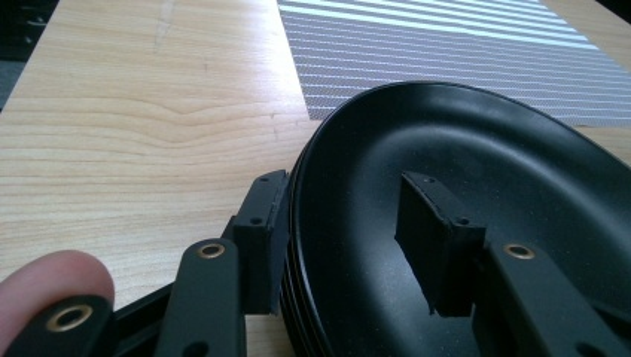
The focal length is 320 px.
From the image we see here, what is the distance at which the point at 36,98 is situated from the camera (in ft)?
0.61

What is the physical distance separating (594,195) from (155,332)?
236mm

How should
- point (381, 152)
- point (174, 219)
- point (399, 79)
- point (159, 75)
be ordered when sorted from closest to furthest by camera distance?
1. point (174, 219)
2. point (381, 152)
3. point (159, 75)
4. point (399, 79)

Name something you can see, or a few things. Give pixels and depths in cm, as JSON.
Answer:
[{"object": "plate", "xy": [482, 149], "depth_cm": 20.9}]

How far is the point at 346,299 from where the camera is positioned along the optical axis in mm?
121

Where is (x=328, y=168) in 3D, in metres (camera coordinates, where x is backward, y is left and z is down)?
(-0.159, -0.006, -0.005)

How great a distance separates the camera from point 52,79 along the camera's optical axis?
0.20m

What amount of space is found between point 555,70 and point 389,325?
0.40 metres

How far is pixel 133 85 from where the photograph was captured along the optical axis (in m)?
0.21

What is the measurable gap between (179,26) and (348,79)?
143 mm

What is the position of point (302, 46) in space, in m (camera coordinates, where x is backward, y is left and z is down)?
(-0.279, 0.011, -0.114)

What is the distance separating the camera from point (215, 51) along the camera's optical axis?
0.818 ft

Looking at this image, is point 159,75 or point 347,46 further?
point 347,46

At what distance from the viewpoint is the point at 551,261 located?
63 mm

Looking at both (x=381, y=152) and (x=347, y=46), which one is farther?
(x=347, y=46)

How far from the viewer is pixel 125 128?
0.19 m

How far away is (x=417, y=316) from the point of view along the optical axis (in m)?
0.13

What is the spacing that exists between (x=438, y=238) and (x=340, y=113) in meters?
0.10
